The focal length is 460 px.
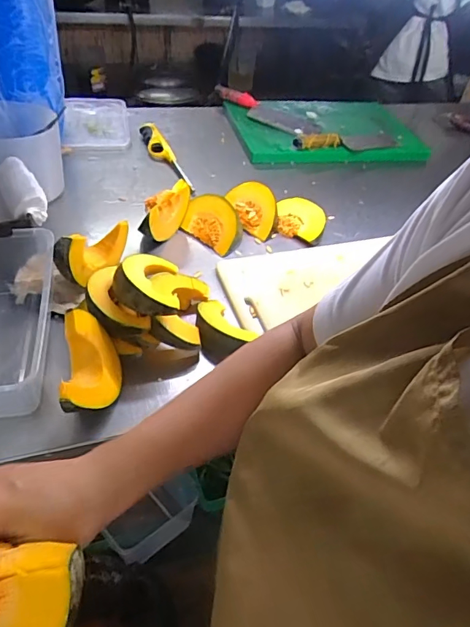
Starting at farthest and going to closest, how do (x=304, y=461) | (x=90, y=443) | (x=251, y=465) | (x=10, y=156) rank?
(x=10, y=156), (x=90, y=443), (x=251, y=465), (x=304, y=461)

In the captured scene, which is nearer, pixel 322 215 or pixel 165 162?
pixel 322 215

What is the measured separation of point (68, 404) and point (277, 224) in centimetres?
51.1

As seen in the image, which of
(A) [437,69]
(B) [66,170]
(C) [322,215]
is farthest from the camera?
(A) [437,69]

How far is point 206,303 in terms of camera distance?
67.0 centimetres

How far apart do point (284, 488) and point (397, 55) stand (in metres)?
2.225

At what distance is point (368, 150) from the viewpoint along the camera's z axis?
1.132 meters

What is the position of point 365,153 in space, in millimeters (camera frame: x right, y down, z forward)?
(319, -391, 1123)

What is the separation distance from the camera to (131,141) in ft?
3.564

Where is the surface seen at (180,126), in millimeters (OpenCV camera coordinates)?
(-139, -475, 1167)

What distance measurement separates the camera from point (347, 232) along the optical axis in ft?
2.815

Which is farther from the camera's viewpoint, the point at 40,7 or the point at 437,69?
the point at 437,69

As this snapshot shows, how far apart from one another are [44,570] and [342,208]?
842 millimetres

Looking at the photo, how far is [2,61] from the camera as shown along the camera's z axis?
2.573 ft

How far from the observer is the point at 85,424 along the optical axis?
525 millimetres

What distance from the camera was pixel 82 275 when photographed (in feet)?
2.089

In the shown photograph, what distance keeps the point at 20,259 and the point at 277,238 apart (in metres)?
0.423

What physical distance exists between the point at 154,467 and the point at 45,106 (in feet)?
2.623

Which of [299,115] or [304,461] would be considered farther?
[299,115]

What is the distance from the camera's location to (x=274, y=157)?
3.435 ft

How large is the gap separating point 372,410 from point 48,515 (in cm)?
20.3

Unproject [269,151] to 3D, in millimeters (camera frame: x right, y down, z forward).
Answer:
(77, -367, 1045)

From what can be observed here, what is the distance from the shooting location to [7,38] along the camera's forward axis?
2.513 feet
